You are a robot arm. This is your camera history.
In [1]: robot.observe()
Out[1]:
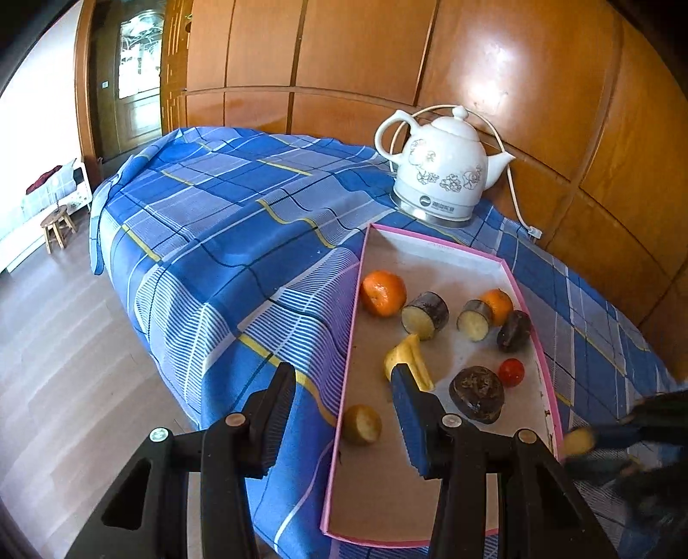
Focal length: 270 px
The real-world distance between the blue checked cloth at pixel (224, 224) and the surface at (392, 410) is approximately 0.276 m.
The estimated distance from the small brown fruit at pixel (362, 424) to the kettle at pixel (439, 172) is 0.349 m.
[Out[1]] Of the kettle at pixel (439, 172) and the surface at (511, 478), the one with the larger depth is the kettle at pixel (439, 172).
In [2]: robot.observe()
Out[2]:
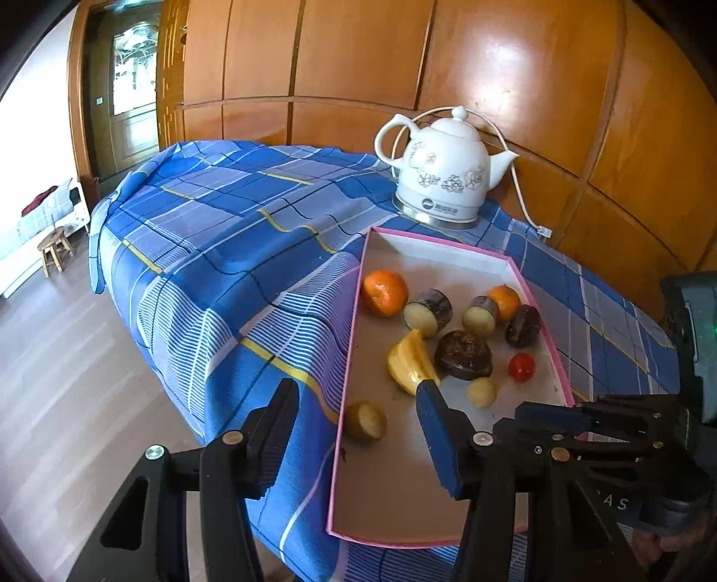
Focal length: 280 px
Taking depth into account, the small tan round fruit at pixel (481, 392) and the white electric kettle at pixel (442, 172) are 0.312 m apart.
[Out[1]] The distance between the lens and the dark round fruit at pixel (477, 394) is 0.168 m.
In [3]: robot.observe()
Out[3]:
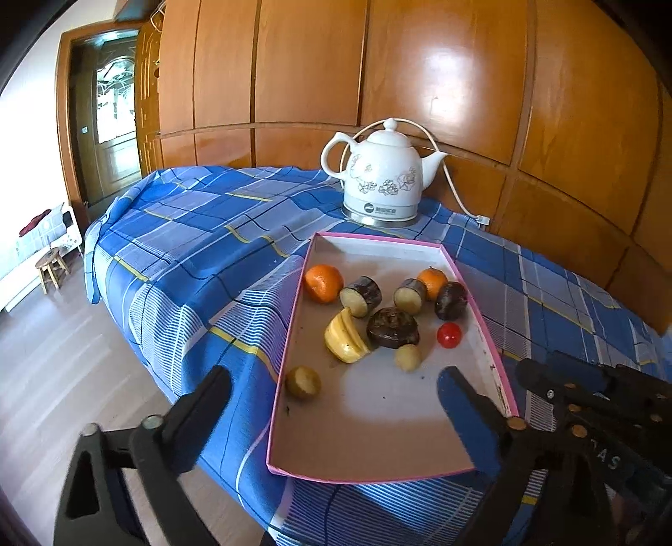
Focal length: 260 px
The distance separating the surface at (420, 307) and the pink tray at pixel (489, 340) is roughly 0.082 m.
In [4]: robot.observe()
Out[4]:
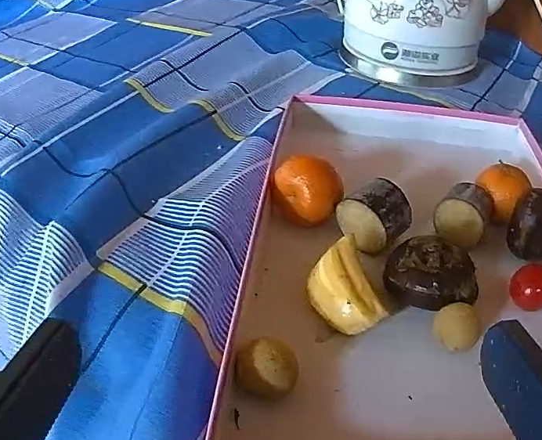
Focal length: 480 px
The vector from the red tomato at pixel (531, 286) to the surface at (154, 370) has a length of 0.191 m.
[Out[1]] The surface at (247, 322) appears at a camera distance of 0.217 m.
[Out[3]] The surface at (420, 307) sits 0.262 m from the camera.
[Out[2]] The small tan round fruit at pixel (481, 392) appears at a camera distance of 0.182 m.
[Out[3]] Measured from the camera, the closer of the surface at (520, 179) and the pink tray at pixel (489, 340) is the pink tray at pixel (489, 340).
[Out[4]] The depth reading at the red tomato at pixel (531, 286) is 0.225 m.
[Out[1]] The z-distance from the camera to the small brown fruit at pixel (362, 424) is 0.148 m.
